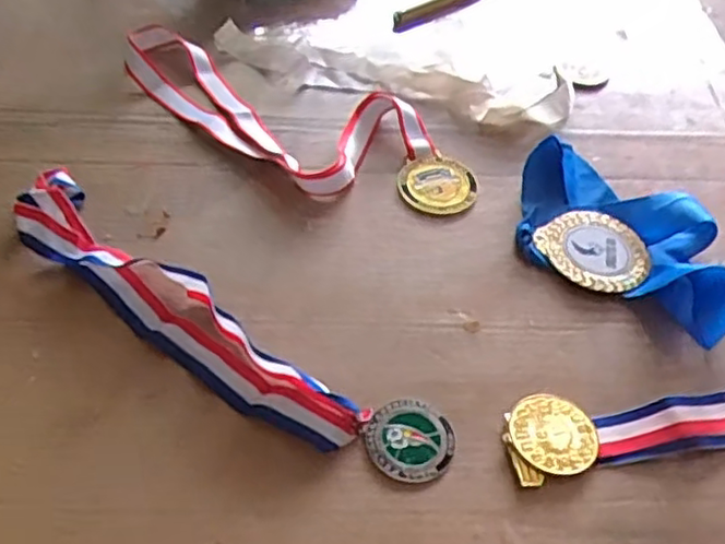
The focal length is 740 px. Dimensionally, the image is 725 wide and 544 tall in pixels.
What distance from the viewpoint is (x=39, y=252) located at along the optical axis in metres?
0.474

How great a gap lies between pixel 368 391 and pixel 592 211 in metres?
0.225

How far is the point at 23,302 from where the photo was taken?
457 millimetres

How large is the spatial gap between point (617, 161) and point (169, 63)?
375 mm

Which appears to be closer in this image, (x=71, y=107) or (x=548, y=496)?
(x=548, y=496)

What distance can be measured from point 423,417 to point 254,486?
99 millimetres

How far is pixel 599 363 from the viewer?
455 millimetres

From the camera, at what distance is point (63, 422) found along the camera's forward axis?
16.11 inches

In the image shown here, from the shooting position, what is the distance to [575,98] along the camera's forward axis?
2.051 feet

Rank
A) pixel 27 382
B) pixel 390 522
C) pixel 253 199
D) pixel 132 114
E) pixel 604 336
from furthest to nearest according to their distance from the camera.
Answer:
pixel 132 114, pixel 253 199, pixel 604 336, pixel 27 382, pixel 390 522

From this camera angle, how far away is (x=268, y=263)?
1.594 ft

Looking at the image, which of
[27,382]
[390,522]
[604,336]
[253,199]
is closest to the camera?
[390,522]

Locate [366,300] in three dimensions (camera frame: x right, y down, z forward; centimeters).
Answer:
(0.2, 1.8, 47.0)

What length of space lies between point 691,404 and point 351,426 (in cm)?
19.9

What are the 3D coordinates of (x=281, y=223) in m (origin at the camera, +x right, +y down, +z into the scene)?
(-0.056, -0.033, 0.512)

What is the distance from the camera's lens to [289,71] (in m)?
0.623

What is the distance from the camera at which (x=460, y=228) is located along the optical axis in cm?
52.2

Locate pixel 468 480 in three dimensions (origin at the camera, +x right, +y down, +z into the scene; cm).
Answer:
(5.7, 11.2, 39.8)

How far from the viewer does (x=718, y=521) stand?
1.284 feet

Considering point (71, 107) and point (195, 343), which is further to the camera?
point (71, 107)

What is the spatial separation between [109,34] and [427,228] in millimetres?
343

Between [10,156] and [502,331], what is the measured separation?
0.376 m

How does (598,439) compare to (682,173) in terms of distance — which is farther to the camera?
(682,173)
